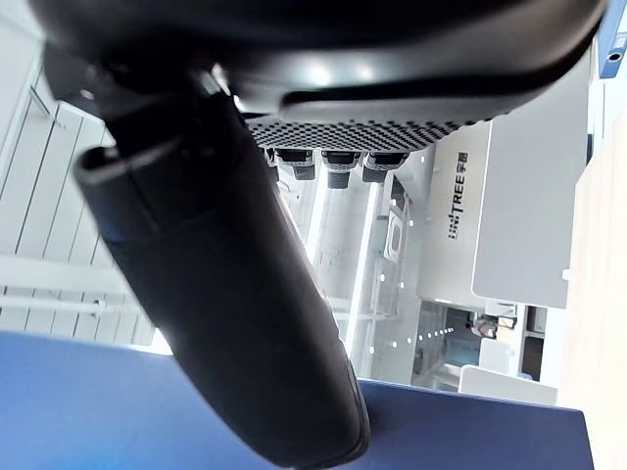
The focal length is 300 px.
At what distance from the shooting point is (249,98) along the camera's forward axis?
0.179 ft

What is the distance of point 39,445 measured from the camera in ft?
0.361

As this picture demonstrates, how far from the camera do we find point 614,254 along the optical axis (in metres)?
0.289

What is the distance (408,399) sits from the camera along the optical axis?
0.103 metres

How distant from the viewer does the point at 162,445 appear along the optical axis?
10.7 centimetres

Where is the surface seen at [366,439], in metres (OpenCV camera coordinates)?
(0.015, 0.063, 0.093)

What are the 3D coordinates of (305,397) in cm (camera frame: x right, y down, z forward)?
(-0.3, 3.5, 6.4)

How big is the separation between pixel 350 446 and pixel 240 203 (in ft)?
0.259

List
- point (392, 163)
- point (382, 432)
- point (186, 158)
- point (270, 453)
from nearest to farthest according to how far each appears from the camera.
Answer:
point (186, 158), point (270, 453), point (382, 432), point (392, 163)

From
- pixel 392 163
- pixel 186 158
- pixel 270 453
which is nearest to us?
pixel 186 158

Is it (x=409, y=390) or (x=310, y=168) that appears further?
(x=310, y=168)

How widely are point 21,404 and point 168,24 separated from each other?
0.506 ft

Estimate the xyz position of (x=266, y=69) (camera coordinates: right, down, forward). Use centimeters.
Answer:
(-0.8, -2.7, 4.7)

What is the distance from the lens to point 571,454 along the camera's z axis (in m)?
0.111

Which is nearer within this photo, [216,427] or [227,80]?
[227,80]

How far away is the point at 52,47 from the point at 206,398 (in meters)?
0.066

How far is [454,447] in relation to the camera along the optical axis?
105 millimetres

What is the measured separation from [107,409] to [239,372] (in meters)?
0.090

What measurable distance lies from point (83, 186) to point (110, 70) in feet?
0.060

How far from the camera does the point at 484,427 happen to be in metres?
0.108

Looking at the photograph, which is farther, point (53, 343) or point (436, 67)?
point (53, 343)

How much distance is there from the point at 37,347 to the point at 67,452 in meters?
0.042

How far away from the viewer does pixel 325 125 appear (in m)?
0.070
